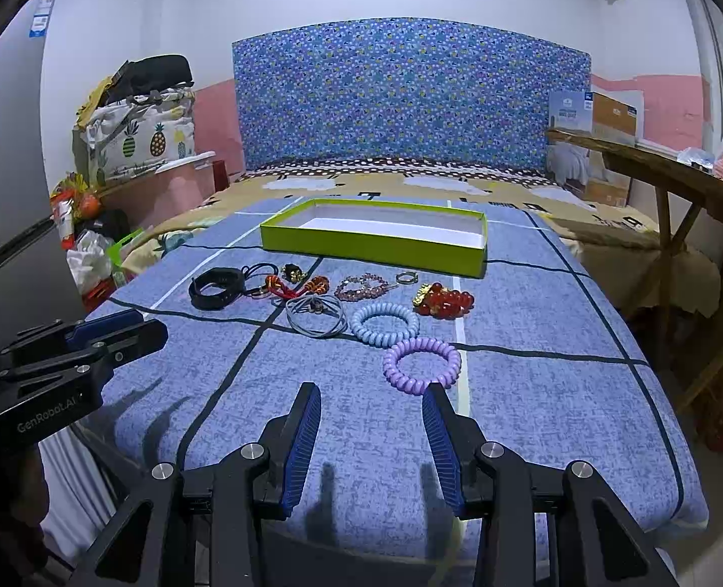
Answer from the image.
Input: From where the camera is, is point column 364, row 239 the more distant one compared to point column 257, row 130?
Output: No.
Input: From where the camera is, is point column 331, row 563 the more distant one compared to point column 512, row 152?
Output: No.
Input: What's the camera's distance to point column 213, row 112, in m? Tell me briefly.
Output: 1.42 m, roughly.
Input: what depth is point column 432, row 80 at
(Unit: m) Tell me briefly.
Output: The camera is 1.26 m from point column 432, row 80.
Input: How far does the camera sit from point column 503, row 156, in m? Tell me briefly.
Output: Roughly 1.40 m.
Input: How far does point column 257, row 130 sit from point column 512, row 152, in m? Tell me briefly.
Output: Around 1.38 m.
